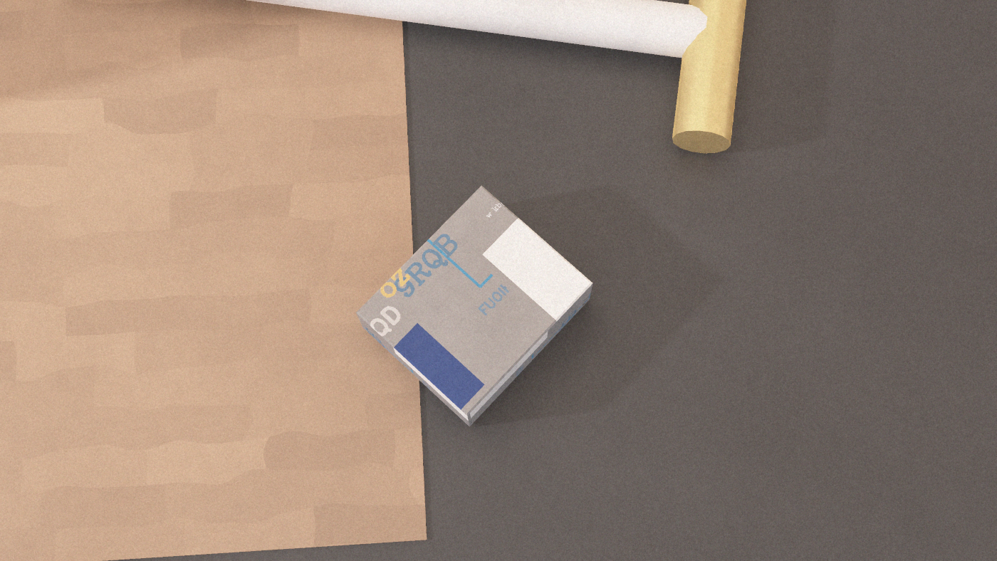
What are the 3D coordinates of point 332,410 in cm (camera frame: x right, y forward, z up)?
(-7.4, 58.8, -5.8)

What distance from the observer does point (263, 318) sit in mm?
600

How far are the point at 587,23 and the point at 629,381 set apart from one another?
0.168 metres

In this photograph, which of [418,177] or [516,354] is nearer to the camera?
[516,354]

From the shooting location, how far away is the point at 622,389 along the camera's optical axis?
59.0cm

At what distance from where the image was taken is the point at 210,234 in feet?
2.005

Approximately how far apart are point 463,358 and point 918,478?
0.208m

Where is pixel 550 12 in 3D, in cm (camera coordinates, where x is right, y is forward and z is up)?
(2.5, 61.3, 12.6)

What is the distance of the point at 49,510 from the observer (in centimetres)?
57.7

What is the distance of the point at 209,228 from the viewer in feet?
2.007

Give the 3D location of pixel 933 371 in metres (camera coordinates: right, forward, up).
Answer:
(0.197, 0.591, -0.041)

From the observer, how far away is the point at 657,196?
2.018 ft

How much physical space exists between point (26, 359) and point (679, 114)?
0.319 m

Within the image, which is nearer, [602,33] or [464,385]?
[464,385]

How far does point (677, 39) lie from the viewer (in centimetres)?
61.2

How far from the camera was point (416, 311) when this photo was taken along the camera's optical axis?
1.866 feet

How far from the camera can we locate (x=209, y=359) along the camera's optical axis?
59.5 centimetres

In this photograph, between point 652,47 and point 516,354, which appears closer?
point 516,354

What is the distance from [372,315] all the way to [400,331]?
0.57 inches

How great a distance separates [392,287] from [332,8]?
0.148 m

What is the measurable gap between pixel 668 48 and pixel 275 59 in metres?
0.189
